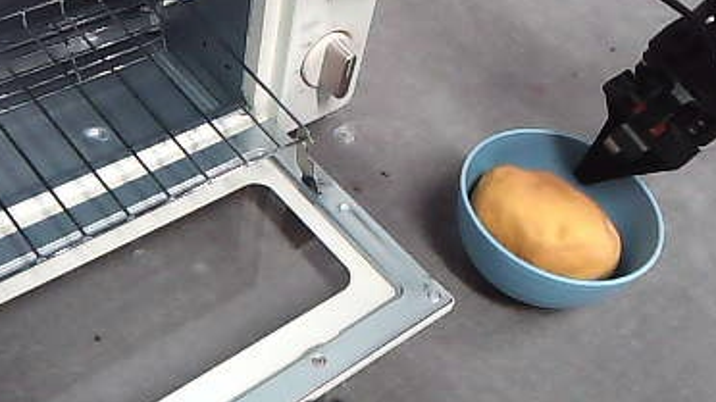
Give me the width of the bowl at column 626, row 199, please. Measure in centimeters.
11.6 cm

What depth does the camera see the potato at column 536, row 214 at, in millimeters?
494 mm

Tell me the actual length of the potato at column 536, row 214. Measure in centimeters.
9.0 cm

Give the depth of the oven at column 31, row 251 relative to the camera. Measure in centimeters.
45.6 cm

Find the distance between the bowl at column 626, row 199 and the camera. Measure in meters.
0.520 m

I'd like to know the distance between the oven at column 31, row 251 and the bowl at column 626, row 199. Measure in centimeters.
33.9 cm

